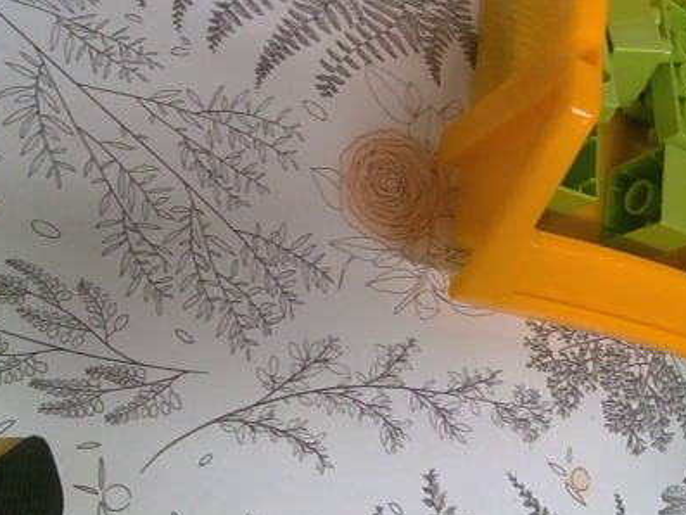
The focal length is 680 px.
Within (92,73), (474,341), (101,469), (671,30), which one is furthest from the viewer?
(671,30)

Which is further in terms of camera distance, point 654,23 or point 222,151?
point 654,23

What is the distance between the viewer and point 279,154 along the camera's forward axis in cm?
21.4

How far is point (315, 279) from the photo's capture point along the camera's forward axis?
0.210 metres

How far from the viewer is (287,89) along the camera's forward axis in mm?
221

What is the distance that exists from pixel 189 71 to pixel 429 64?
8.7 centimetres

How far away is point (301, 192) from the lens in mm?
214

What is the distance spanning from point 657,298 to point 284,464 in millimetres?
122

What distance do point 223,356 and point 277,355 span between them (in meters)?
0.016

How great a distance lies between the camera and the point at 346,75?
230 millimetres

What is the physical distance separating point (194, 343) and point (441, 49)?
13.9cm

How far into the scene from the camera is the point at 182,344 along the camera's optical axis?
7.55 inches

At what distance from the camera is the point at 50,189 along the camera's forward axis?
18.8 cm

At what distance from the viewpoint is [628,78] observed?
0.238m

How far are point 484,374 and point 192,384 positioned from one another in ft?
0.308

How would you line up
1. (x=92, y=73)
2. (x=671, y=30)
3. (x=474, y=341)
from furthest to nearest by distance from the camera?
(x=671, y=30), (x=474, y=341), (x=92, y=73)

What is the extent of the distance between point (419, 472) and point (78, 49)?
0.163 m

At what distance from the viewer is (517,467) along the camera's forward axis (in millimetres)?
219

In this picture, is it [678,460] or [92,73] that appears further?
[678,460]

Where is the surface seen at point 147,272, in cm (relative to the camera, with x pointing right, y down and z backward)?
(-5.5, 0.4, -19.3)

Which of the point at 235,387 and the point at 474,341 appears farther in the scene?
the point at 474,341

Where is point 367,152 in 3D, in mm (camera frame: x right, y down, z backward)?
(8, -35, -226)

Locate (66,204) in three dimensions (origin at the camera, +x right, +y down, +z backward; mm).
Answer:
(-77, -15, -189)
